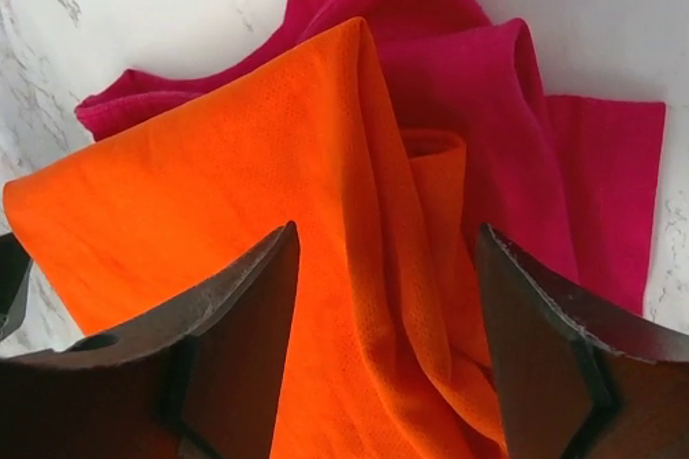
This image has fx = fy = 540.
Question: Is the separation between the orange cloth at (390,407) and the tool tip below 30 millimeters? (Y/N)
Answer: N

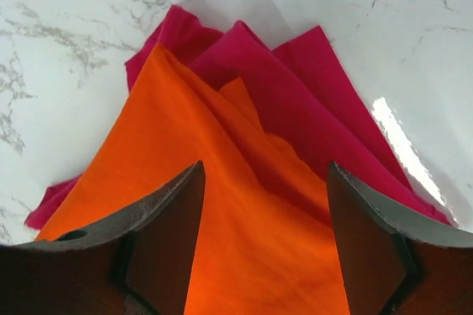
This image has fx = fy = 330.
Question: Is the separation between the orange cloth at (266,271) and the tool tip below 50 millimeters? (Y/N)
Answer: N

